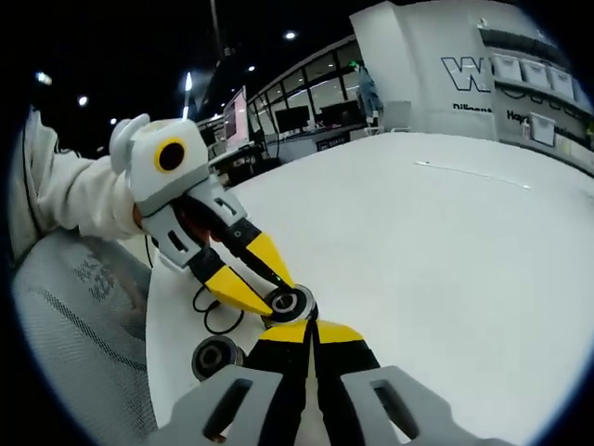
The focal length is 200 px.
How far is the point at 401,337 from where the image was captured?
0.10m

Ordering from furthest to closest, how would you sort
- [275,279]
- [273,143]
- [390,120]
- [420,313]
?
[273,143]
[390,120]
[275,279]
[420,313]

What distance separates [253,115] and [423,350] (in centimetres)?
596.2

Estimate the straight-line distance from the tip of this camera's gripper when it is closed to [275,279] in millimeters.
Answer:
41

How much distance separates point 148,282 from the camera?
24.9 cm

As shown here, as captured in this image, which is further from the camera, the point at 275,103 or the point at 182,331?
the point at 275,103

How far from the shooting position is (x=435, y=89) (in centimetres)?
150.5

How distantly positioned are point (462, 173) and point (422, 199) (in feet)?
0.54

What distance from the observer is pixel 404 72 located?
5.105ft

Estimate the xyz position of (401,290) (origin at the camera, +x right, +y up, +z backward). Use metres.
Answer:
(0.073, -0.048, -0.135)

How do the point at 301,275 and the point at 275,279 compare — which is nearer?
the point at 275,279

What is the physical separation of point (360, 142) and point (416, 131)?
1656mm

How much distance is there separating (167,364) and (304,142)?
228.5cm

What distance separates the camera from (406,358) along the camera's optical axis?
0.290 feet

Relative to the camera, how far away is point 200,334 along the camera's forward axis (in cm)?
14.0

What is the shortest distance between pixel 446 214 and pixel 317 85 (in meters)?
4.38

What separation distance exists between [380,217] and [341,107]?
3.25m

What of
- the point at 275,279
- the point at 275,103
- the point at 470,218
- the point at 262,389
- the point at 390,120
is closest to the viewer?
the point at 262,389

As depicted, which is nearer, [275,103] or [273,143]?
[273,143]

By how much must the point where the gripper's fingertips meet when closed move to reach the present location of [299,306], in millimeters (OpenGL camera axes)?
(-9, 9, -1)

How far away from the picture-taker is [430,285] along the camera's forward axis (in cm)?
12.8

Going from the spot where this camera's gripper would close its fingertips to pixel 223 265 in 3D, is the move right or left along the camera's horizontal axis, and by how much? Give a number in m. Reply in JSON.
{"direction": "left", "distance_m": 0.063}

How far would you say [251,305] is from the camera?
12.1 centimetres

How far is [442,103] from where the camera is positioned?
1.56m

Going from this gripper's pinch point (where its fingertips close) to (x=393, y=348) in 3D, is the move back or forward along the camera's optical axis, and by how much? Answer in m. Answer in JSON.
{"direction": "back", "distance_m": 0.028}

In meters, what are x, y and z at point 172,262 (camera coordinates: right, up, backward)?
(-0.093, -0.024, -0.110)

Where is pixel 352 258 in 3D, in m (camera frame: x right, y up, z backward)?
(0.043, -0.029, -0.184)
